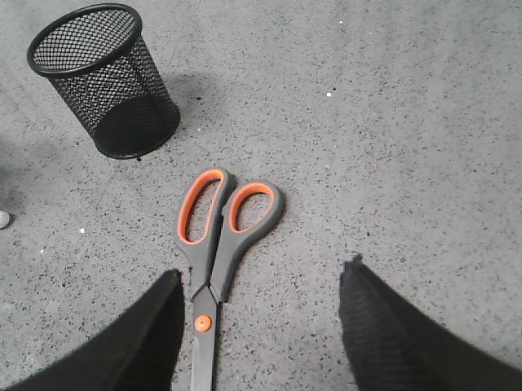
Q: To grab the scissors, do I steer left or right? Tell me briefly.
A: It's left for the scissors.
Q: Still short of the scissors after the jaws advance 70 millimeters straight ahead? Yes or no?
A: yes
